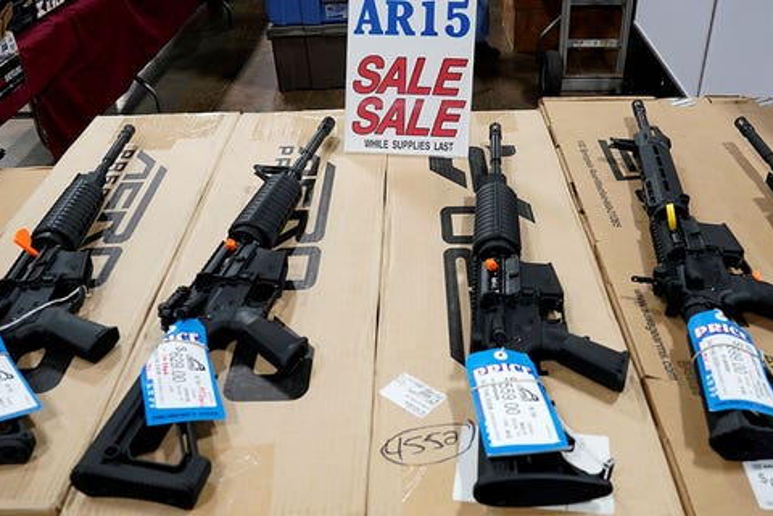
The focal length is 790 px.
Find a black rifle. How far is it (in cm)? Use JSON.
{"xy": [223, 323], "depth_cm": 99.6}
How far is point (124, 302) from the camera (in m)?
1.093
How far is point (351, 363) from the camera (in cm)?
97.9
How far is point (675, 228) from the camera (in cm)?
111.2
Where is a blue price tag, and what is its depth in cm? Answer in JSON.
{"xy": [731, 366], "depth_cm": 86.6}
